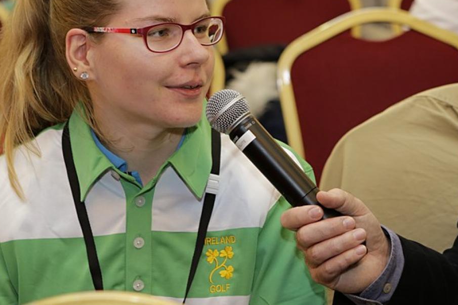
### Measure the green and white striped polo shirt @ (129, 227) to the handheld microphone @ (261, 149), straight line. A rough figure will do.
Approx. 0.3 meters.

### Say how far pixel (49, 60) is from pixel (445, 55). A rough figure will do.
Approx. 0.8 meters.

### How far does the handheld microphone lie from the point of view of this shot? A rough figure will do.
Approx. 1.6 meters.

### Estimate the distance that separates pixel (423, 164) and the person with brown hair @ (119, 146). A rough figure will do.
Approx. 0.5 meters.

### Pixel (131, 16) — depth? A rough figure will do.
Approx. 1.8 meters.

### Depth-wise, the green and white striped polo shirt @ (129, 227) or pixel (445, 55): which comes first?
The green and white striped polo shirt @ (129, 227).

### What is the distance between the camera and the person with brown hair @ (119, 146)? A rough figure will do.
Approx. 1.8 meters.

### How far back from the lens is pixel (49, 60)? A rough figure will do.
Approx. 1.9 meters.

